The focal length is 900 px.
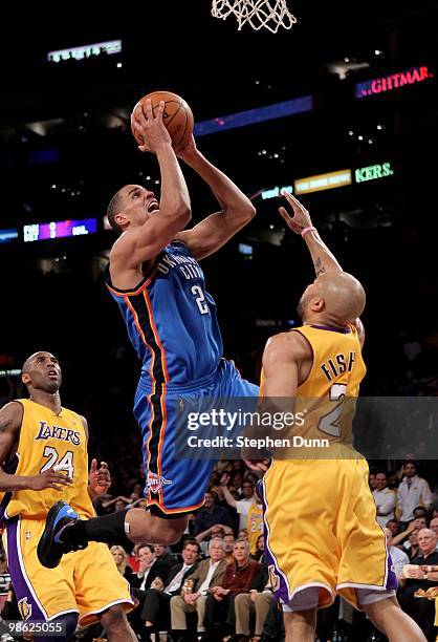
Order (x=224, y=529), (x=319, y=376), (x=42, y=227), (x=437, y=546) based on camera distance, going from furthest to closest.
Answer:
(x=42, y=227), (x=224, y=529), (x=437, y=546), (x=319, y=376)

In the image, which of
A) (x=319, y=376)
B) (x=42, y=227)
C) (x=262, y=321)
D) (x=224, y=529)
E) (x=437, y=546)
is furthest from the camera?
(x=42, y=227)

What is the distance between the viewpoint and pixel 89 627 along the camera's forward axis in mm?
9484

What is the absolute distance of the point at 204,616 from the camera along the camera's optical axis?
9070mm

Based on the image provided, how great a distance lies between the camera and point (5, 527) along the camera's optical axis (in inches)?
222

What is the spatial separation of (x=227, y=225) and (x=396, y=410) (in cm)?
951

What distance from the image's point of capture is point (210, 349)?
184 inches

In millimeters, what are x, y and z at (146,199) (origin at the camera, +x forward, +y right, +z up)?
(4934, -399, 663)

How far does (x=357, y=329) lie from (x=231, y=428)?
0.83 meters

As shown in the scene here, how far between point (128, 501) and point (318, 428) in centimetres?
853

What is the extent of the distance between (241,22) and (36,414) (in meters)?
3.14

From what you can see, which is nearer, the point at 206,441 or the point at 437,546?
the point at 206,441

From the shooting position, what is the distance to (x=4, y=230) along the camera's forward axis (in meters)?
27.0

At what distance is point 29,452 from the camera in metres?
5.72

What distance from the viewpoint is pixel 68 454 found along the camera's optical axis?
19.2ft

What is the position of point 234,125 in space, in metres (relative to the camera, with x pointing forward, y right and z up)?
(25.17, 0.42, 5.46)

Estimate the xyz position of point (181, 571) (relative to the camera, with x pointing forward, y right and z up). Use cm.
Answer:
(970, -40, -269)

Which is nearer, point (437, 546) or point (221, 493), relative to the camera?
point (437, 546)

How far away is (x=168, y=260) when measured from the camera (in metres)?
4.76

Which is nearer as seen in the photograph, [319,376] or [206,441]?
[319,376]

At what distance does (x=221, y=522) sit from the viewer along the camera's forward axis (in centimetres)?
1077

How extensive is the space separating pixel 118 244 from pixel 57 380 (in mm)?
1756

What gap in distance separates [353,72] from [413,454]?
13.8 metres
